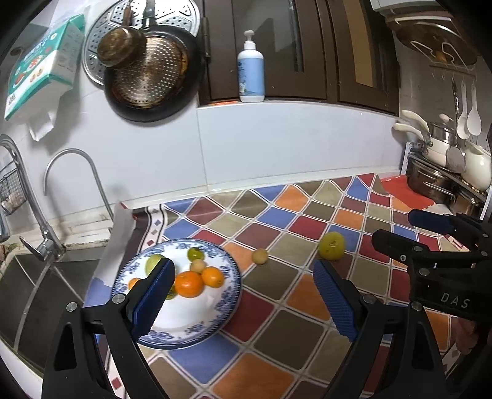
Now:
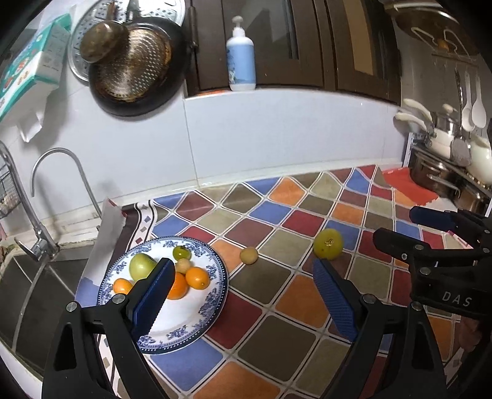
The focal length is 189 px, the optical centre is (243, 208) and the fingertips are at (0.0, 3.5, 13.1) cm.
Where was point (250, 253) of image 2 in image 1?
[260, 254]
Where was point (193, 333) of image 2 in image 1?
[211, 327]
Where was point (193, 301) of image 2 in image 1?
[209, 298]
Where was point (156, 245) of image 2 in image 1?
[169, 246]
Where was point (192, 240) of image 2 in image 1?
[205, 243]
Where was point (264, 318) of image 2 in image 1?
[277, 313]
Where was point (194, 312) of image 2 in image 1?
[210, 308]
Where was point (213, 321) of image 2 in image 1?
[229, 316]
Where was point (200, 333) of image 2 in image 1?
[218, 328]
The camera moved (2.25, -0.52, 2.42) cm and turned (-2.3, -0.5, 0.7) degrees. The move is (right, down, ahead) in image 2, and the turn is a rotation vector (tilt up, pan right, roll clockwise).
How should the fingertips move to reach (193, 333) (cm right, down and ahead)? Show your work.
Match in image 1: (211, 327)
Lens distortion: too large to triangulate
Estimated depth ≈ 18.0 cm
Right of the camera ≈ -5.9 cm
Down from the camera ≈ 14.5 cm
Offset = (right, down, depth) − fingertips = (-5.9, 14.5, 18.0) − (0.0, 3.5, 13.1) = (-5.9, 11.0, 4.9) cm
Between the fingers? no
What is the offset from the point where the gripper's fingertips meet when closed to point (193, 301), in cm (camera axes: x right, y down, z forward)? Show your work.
Match in image 1: (209, 298)
Lens distortion: too large to triangulate
Estimated depth ≈ 22.7 cm
Right of the camera ≈ -6.8 cm
Down from the camera ≈ 12.6 cm
Offset = (right, down, depth) − fingertips = (-6.8, 12.6, 22.7) − (0.0, 3.5, 13.1) = (-6.8, 9.1, 9.6) cm
Between the fingers? no
